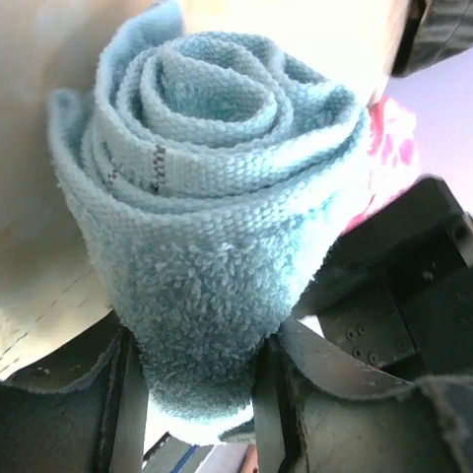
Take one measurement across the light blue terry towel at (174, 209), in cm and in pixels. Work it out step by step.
Real size ≈ 6.9 cm
Edge pixels: (118, 314), (268, 39)
Size in the image = √((268 − 118)² + (314 − 39)²) = 313 px
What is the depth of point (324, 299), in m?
0.215
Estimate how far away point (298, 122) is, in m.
0.082
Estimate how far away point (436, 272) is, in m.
0.186
